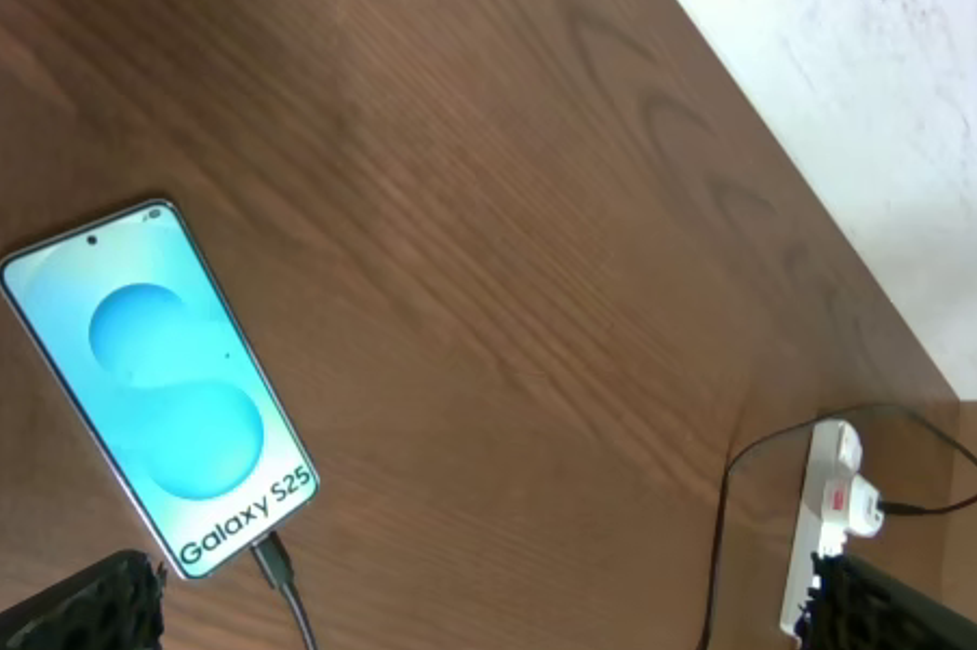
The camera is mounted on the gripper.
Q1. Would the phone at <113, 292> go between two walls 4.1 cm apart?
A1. nope

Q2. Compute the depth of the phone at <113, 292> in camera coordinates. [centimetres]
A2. 26.6 cm

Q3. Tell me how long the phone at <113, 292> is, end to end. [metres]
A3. 0.143 m

